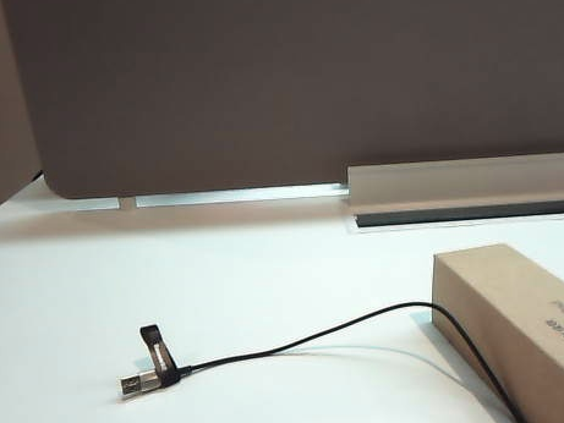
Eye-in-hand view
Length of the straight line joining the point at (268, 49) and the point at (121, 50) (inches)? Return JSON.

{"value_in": 7.3}

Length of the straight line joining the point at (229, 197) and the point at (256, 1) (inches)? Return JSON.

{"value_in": 11.1}

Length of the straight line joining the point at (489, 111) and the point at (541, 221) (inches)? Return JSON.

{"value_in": 7.1}

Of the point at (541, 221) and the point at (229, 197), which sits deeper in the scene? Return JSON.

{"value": "point at (229, 197)"}

